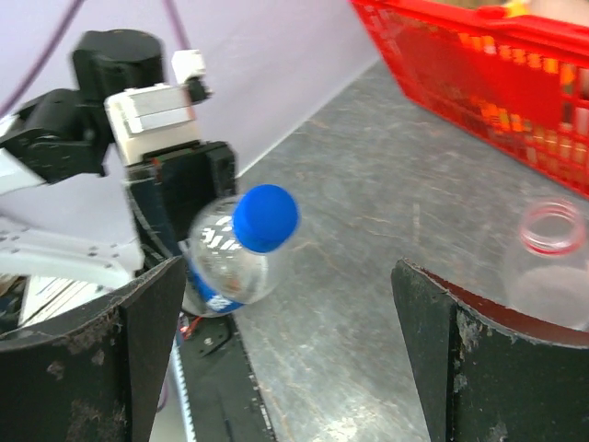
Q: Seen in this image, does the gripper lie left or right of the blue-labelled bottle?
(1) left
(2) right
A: 2
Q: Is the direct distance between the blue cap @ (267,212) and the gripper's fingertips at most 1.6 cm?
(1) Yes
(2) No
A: 2
